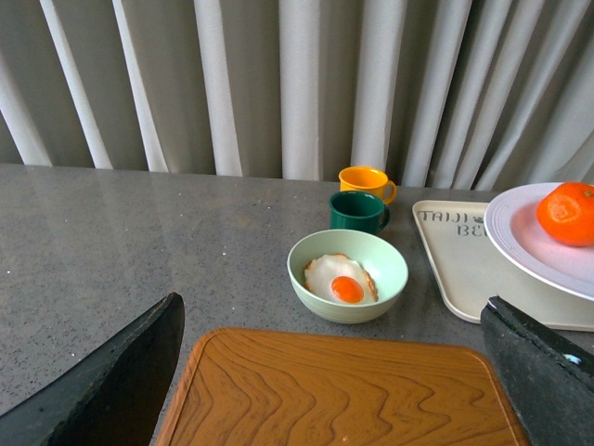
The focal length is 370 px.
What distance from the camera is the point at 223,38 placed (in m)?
0.56

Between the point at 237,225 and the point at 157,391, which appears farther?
the point at 237,225

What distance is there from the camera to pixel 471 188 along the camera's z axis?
0.71 meters

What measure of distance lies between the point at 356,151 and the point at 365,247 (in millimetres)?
275

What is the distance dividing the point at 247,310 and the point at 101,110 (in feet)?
1.64

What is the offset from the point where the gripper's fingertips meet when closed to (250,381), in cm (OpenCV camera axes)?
(-5.1, 11.6, 23.1)

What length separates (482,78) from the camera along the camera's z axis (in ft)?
1.86

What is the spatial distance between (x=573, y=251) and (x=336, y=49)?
0.44 m

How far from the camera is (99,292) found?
448 mm

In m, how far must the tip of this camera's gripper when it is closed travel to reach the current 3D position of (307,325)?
0.31

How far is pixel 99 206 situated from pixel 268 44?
1.291ft

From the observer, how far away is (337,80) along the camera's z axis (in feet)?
2.04

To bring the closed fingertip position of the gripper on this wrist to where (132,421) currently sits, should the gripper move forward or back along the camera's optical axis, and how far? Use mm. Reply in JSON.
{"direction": "back", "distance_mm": 27}

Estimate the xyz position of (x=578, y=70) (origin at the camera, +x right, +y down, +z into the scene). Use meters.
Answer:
(0.437, -0.244, 0.568)

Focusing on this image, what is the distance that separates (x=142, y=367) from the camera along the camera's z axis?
0.08 m

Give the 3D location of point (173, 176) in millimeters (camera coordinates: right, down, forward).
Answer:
(-242, -103, 726)

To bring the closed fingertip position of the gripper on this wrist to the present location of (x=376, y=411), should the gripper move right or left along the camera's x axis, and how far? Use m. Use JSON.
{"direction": "right", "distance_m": 0.059}

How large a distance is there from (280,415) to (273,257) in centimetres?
23.3

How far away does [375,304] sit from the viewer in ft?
1.17

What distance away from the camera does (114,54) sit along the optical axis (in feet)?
2.12

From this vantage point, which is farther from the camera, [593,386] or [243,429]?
[243,429]

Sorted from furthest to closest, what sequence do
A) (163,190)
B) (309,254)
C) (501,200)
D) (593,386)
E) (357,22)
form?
(163,190)
(357,22)
(501,200)
(309,254)
(593,386)

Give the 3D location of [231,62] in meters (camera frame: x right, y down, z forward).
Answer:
(-0.103, -0.264, 0.589)

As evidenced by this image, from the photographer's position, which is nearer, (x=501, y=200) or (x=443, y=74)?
(x=501, y=200)

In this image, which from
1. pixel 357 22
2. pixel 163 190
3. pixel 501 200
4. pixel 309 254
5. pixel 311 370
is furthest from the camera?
pixel 163 190

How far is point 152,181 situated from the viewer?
27.76 inches

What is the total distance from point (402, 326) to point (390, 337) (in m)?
0.02
